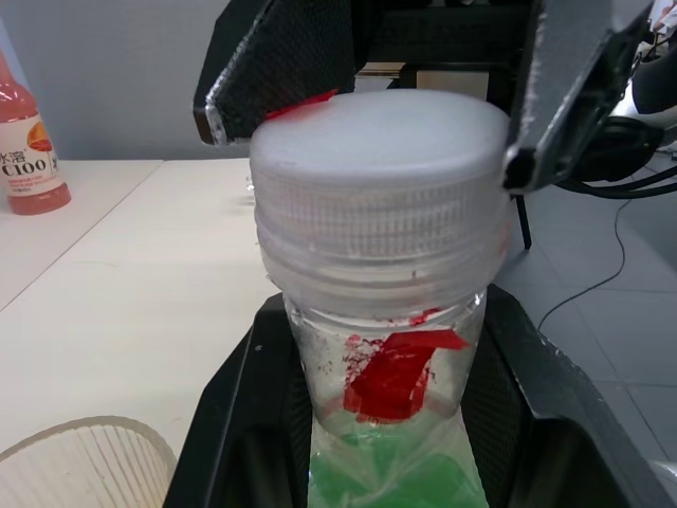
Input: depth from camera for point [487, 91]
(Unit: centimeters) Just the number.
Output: 10.2
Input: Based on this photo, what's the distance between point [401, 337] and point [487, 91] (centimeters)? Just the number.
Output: 7.4
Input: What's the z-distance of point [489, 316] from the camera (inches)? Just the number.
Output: 2.7
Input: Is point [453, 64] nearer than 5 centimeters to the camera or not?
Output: No
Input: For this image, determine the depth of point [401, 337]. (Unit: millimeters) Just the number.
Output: 57
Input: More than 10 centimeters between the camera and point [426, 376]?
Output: No
